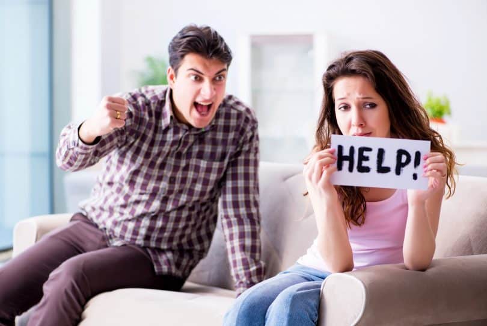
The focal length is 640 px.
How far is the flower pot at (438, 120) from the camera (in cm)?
427.0
